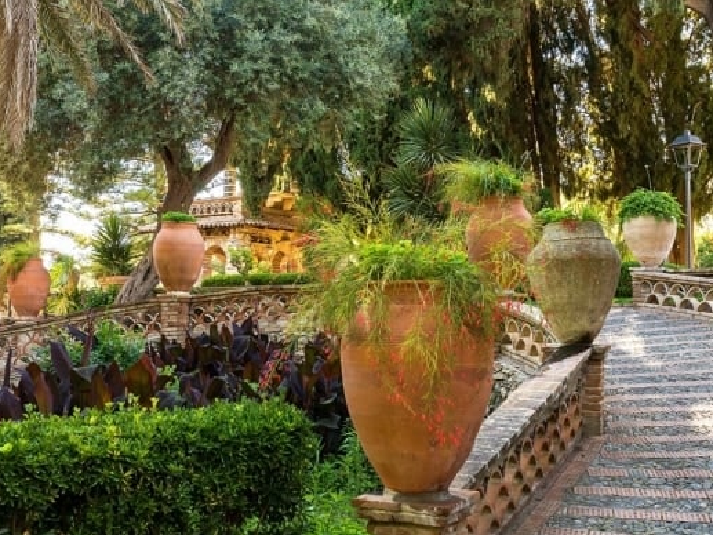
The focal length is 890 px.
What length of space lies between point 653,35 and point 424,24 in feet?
21.8

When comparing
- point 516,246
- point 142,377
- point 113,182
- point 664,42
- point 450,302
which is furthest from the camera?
point 664,42

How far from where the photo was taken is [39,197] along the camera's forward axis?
19.9 metres

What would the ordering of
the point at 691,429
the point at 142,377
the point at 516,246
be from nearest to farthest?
the point at 142,377 < the point at 691,429 < the point at 516,246

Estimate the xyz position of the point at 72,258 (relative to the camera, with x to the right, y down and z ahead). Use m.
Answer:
(-10.28, -0.32, 31.57)

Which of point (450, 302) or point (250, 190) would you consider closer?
point (450, 302)

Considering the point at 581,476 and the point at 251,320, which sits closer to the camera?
the point at 581,476

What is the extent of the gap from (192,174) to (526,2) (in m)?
8.62

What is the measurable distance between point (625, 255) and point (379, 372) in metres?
17.8

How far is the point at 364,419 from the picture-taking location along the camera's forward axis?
4.76m

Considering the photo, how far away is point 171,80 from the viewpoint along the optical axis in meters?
16.7

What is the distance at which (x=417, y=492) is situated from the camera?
480cm

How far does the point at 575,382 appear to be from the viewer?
26.4 ft

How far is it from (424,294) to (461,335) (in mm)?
293

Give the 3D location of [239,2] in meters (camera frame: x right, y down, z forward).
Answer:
(-2.35, -5.31, 17.61)

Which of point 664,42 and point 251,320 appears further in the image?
point 664,42

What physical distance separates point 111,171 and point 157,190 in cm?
1453

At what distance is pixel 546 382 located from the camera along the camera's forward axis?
7.48 meters

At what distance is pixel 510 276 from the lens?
229 inches

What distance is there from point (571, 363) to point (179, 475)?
175 inches

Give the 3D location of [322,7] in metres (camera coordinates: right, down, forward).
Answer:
(-0.71, -5.27, 18.00)

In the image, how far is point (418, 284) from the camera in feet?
15.0

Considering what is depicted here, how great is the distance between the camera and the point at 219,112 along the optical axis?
17.8m
